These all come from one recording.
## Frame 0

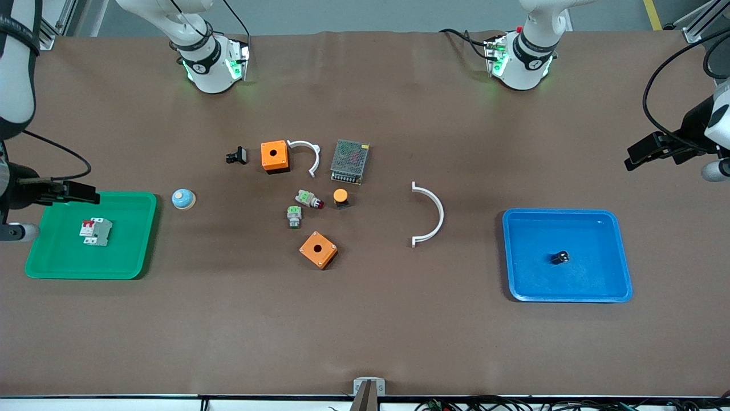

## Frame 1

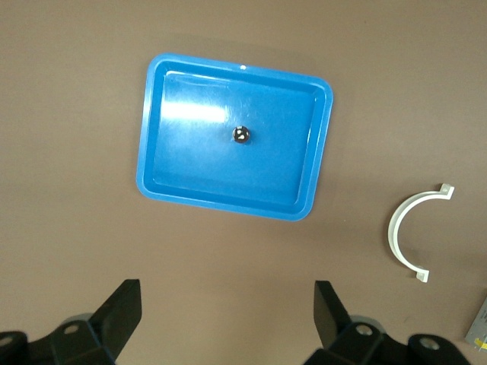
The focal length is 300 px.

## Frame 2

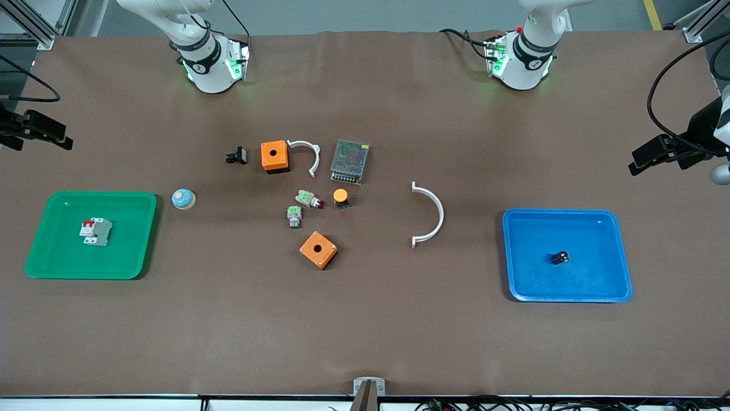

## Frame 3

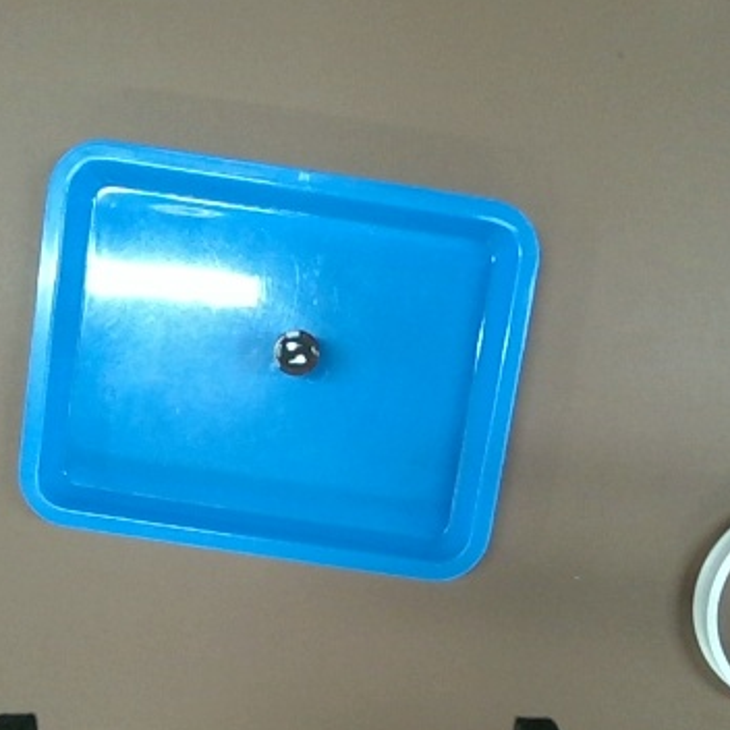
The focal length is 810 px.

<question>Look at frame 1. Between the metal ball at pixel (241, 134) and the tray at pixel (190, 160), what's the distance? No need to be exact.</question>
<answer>about 120 mm</answer>
